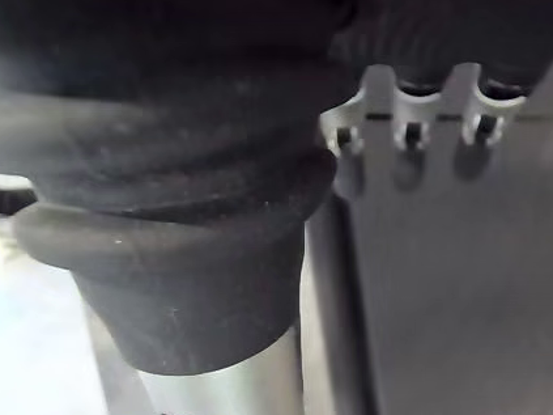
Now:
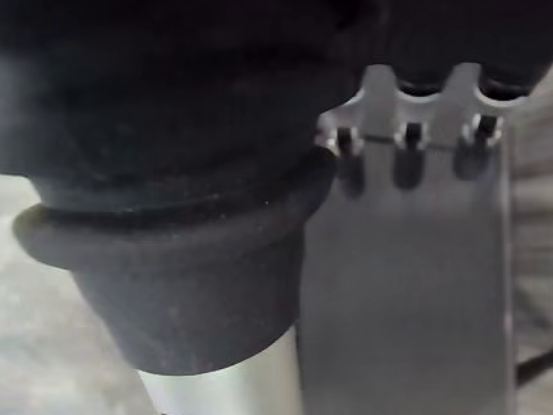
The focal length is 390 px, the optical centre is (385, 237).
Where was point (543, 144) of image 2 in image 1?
out of view
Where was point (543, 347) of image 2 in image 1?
out of view
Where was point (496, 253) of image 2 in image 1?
out of view
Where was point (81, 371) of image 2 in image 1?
hidden
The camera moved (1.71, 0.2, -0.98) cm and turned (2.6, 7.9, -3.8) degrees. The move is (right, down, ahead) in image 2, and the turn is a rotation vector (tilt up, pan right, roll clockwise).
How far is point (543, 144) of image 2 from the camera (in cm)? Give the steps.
Same point in image 1: out of view, so can't triangulate
Estimated depth ≈ 68.6 cm
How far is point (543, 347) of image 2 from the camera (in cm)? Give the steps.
Same point in image 1: out of view, so can't triangulate
Estimated depth ≈ 72.0 cm
